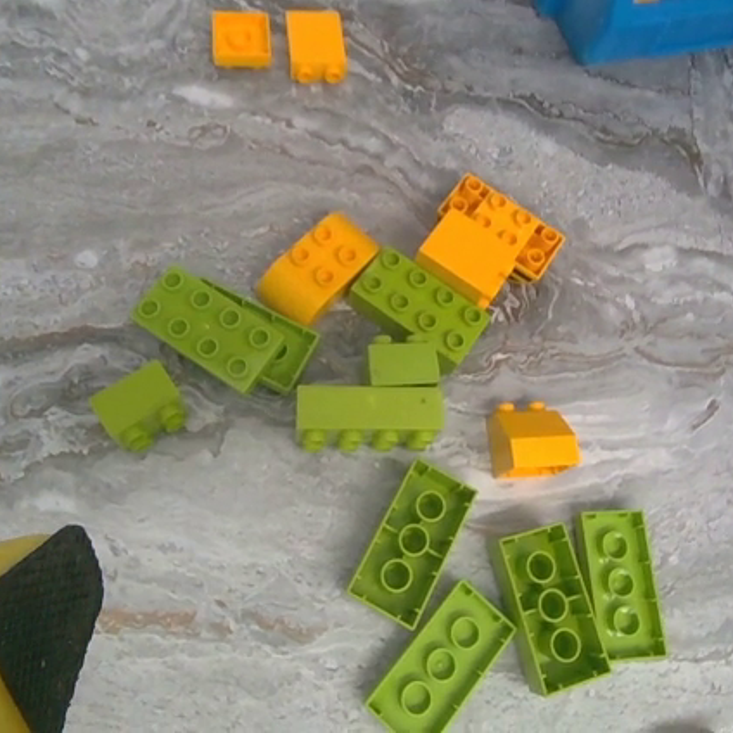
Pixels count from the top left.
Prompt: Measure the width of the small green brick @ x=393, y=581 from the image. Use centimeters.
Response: 3.2 cm

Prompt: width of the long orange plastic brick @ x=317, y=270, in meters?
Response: 0.034 m

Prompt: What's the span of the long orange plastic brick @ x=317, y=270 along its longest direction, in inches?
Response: 2.3 in

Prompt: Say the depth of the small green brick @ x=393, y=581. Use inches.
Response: 11.3 in

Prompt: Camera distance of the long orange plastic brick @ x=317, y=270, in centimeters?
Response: 32.4 cm

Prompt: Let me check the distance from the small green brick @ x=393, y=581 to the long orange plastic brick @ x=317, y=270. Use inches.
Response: 5.7 in

